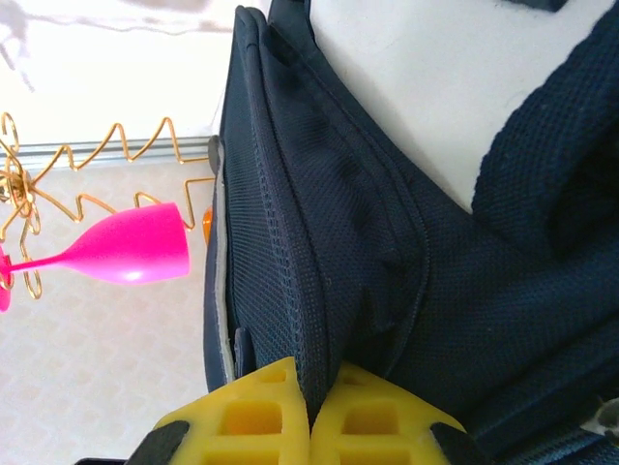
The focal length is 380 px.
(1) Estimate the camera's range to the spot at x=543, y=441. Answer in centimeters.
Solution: Looks like 9.0 centimeters.
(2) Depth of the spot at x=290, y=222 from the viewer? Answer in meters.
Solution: Roughly 0.085 meters.
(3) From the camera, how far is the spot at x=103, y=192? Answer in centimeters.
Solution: Approximately 74.0 centimeters.
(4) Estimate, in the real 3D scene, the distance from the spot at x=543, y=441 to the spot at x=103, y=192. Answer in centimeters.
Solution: Straight line: 80.8 centimeters.
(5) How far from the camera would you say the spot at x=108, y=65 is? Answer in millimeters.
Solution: 537 millimeters from the camera.
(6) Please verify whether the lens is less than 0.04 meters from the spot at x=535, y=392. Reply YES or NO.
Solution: NO
